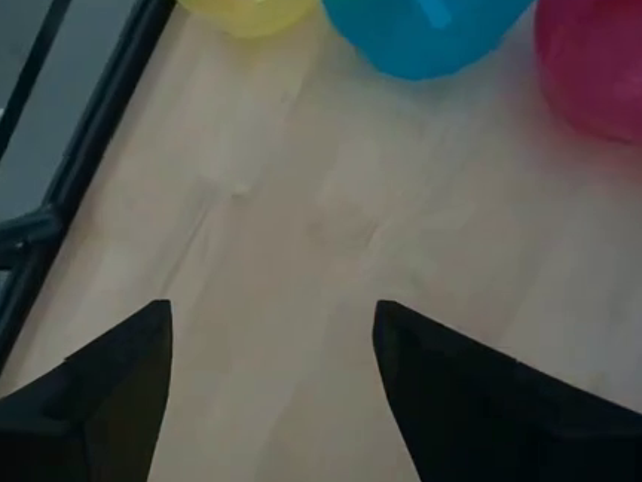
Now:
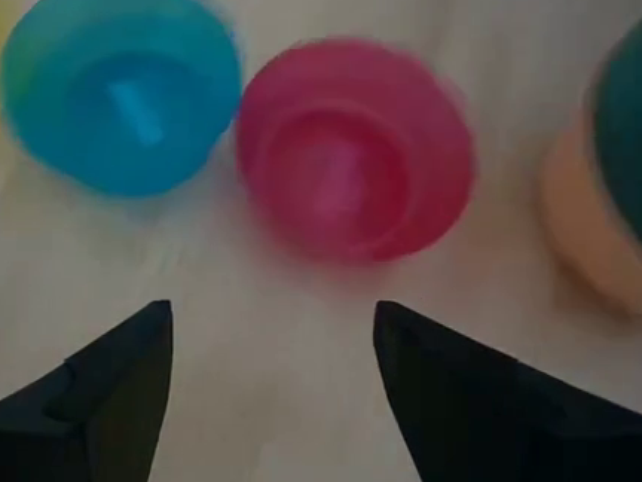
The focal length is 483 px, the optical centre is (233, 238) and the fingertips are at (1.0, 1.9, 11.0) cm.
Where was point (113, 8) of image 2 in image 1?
out of view
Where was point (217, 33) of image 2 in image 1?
out of view
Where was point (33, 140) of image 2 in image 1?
[345, 28]
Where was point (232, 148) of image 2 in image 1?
[530, 29]
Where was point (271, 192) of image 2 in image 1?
[567, 74]
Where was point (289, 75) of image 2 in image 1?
out of view
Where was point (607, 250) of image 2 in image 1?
out of view
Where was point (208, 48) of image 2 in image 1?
out of view
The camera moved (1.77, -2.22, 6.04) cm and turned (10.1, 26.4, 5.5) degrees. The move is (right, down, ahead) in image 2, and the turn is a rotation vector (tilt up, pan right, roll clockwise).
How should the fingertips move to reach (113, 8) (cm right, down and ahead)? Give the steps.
In image 1: out of view, so can't triangulate
Depth by eye ≈ 25.9 cm
Right of the camera = (x - centre x) · depth / focal length = (113 - 233) · 25.9 / 483 = -6.4 cm
Down from the camera = (y - centre y) · depth / focal length = (8 - 238) · 25.9 / 483 = -12.3 cm
From the fingertips = (right, down, depth) - fingertips = (-6.4, -12.3, 25.9) - (1.0, 1.9, 11.0) = (-7.4, -14.2, 14.9) cm
Between the fingers? no
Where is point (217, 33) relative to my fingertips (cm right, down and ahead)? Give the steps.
In image 1: out of view, so can't triangulate
Depth by eye ≈ 24.9 cm
Right of the camera = (x - centre x) · depth / focal length = (217 - 233) · 24.9 / 483 = -0.8 cm
Down from the camera = (y - centre y) · depth / focal length = (33 - 238) · 24.9 / 483 = -10.6 cm
From the fingertips = (right, down, depth) - fingertips = (-0.8, -10.6, 24.9) - (1.0, 1.9, 11.0) = (-1.8, -12.5, 13.9) cm
Between the fingers? no
